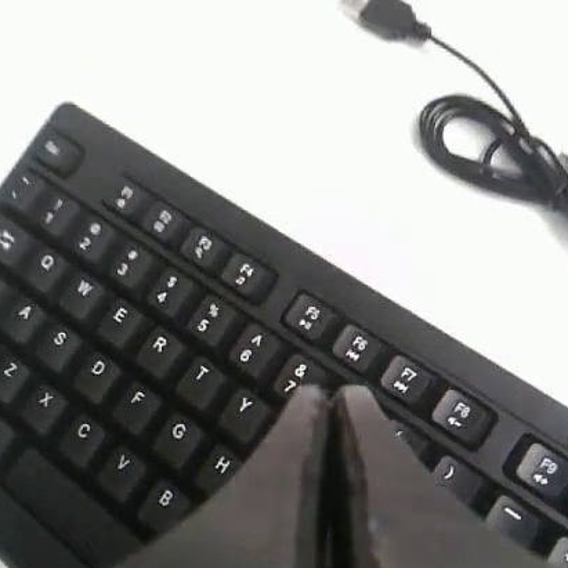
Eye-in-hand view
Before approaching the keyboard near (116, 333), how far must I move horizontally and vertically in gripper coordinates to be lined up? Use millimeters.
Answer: left 73; down 28
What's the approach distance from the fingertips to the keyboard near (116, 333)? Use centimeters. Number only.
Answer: 12.1
